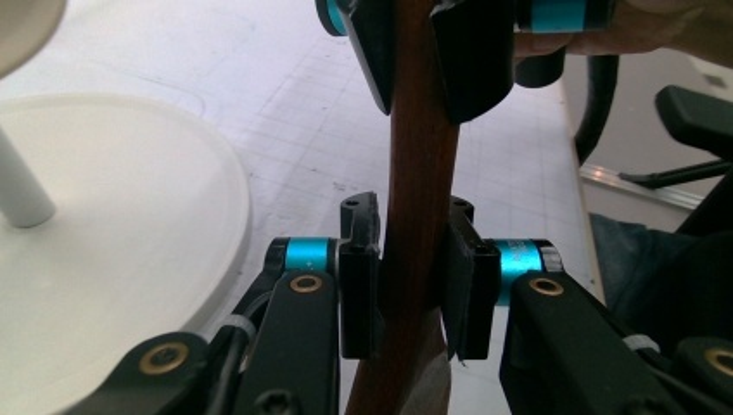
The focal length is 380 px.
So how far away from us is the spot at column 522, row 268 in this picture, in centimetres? 7.4 cm.
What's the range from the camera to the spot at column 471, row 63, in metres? 0.073 m.
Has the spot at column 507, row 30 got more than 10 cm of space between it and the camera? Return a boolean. False
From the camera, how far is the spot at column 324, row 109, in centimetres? 29.3 cm.
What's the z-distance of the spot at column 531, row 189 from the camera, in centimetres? 26.6 cm.
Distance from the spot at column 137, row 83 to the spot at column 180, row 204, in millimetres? 142 mm.
